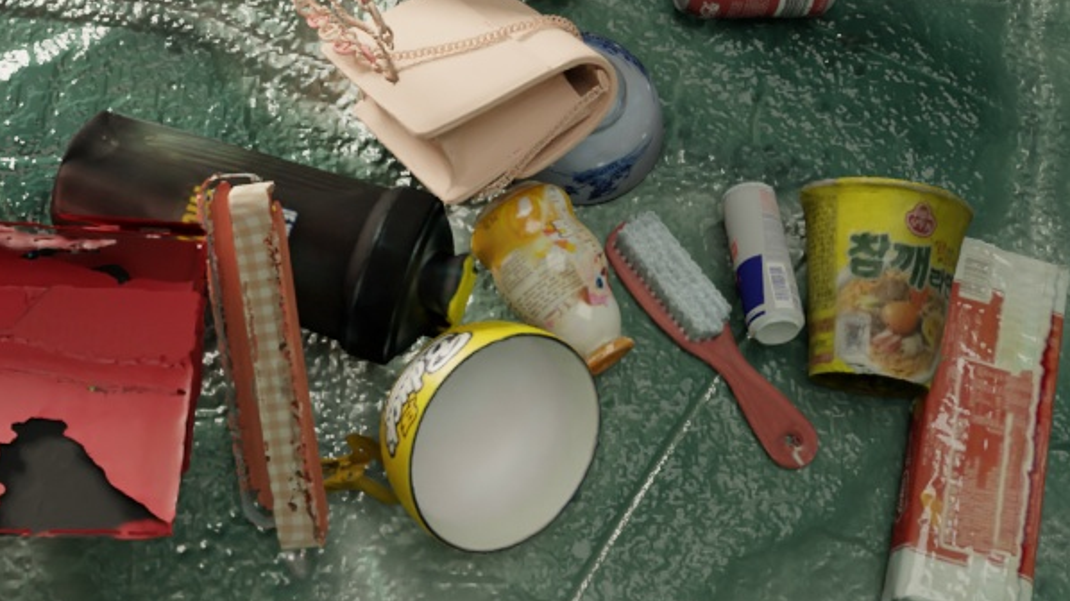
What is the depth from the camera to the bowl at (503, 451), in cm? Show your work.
Edges: (488, 321), (488, 552)
True span across the view ≈ 12.0 cm
Apparent span = 552 - 321 = 231 px
Focal length ≈ 1640 px
Distance = focal length × true span / apparent span = 1640 × 12.0 / 231 = 85.2 cm
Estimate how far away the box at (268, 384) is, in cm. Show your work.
Edges: (235, 173), (292, 550)
True span across the view ≈ 18.9 cm
Apparent span = √((292 - 235)² + (550 - 173)²) = 381 px
Distance = focal length × true span / apparent span = 1640 × 18.9 / 381 = 81.4 cm
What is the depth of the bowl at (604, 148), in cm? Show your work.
Edges: (629, 52), (575, 204)
True span across the view ≈ 9.5 cm
Apparent span = √((629 - 575)² + (204 - 52)²) = 161 px
Distance = focal length × true span / apparent span = 1640 × 9.5 / 161 = 96.8 cm
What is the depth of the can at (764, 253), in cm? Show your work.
Edges: (742, 182), (780, 344)
True span across the view ≈ 9.5 cm
Apparent span = √((780 - 742)² + (344 - 182)²) = 166 px
Distance = focal length × true span / apparent span = 1640 × 9.5 / 166 = 93.9 cm
